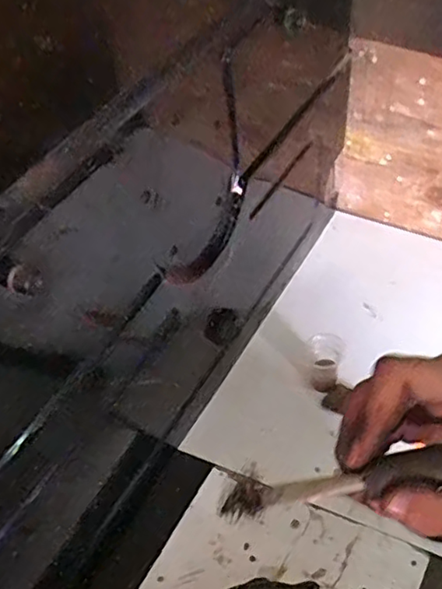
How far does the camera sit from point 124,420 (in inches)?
38.13

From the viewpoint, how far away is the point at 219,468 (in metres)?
0.94

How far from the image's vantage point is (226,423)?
1.01m

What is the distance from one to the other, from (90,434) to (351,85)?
2.388 ft

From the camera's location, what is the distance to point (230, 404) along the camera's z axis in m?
1.02

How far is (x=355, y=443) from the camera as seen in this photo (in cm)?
26.3

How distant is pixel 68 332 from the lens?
94.0 centimetres

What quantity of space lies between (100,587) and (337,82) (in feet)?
2.95

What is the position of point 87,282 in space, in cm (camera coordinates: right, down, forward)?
(-18.2, -0.8, 92.5)

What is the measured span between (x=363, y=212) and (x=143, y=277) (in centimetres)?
54.0

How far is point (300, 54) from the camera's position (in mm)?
1095

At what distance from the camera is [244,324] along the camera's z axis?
103.5 cm

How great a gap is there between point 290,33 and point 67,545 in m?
0.87

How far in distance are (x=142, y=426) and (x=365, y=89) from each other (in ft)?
2.24

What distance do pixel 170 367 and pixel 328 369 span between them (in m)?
0.25

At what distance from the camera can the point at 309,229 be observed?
1298 mm

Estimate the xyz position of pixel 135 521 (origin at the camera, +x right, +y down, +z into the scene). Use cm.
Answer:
(-13.0, 35.1, 92.2)

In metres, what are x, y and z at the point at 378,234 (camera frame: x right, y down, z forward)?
(0.329, -0.118, 1.267)
